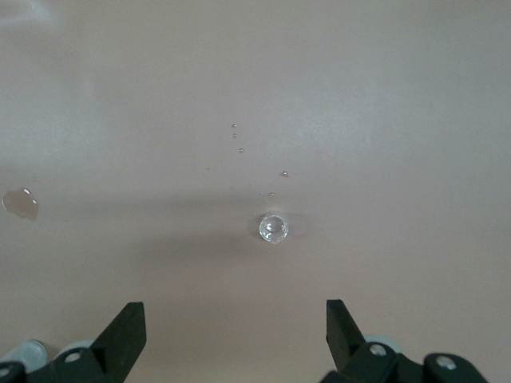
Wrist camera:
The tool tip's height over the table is 453 mm.
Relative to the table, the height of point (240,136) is 0 mm.
